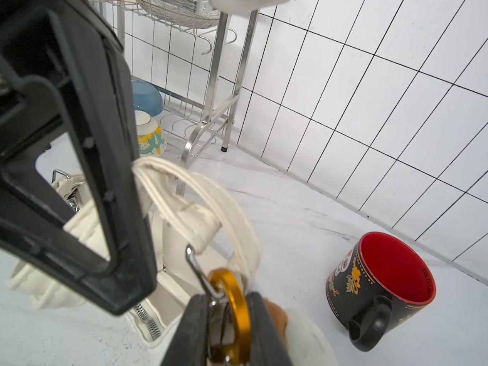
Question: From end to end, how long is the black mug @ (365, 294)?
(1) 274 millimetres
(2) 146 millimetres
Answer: 2

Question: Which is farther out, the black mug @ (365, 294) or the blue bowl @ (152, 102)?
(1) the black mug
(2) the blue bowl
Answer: 2

